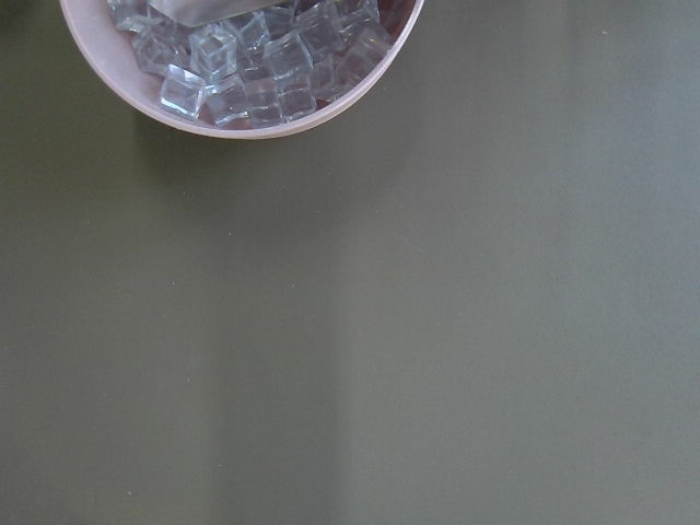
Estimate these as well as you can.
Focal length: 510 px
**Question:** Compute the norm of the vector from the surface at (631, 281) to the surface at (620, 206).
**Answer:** 5.0cm.

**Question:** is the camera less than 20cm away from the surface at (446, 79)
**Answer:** No.

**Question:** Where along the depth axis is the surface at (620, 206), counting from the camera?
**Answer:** 33.0cm.

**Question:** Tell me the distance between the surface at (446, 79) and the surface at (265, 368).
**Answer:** 23.3cm.

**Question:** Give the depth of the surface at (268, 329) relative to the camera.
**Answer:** 35.4cm.

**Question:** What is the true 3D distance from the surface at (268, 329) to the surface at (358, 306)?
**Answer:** 6.5cm.

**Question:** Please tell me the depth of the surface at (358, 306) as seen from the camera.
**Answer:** 34.8cm.

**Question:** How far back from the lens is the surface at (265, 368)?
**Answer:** 35.5cm.

